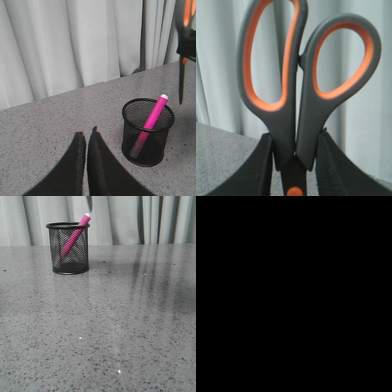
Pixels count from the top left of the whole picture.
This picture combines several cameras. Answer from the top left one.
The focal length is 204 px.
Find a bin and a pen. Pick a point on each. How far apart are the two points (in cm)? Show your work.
Bin: at (136, 139), depth ≈ 35.9 cm
Pen: at (153, 115), depth ≈ 36.6 cm
Offset across the image ≈ 5.3 cm
Depth offset = 36.6 − 35.9 = 0.7 cm
Total distance = √(offset across the image² + depth offset²) = √(5.3² + 0.7²) = 5.3 cm
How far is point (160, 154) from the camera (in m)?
0.377
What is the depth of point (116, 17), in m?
0.592
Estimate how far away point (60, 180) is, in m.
0.067
